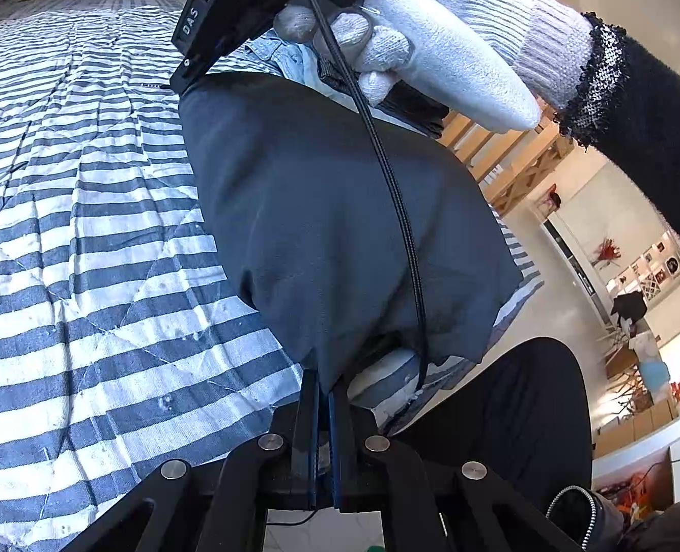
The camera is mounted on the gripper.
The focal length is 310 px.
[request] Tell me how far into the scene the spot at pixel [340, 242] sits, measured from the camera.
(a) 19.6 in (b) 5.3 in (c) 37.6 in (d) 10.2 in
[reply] b
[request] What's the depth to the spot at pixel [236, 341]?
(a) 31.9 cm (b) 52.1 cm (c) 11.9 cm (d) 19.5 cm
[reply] d
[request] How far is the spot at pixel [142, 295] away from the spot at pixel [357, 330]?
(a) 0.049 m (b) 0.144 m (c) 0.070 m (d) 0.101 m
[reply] b
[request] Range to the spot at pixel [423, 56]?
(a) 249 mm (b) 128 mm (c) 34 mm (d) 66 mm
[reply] b
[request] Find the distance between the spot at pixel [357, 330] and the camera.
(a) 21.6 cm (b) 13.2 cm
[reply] b
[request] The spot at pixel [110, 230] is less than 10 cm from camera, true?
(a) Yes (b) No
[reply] b
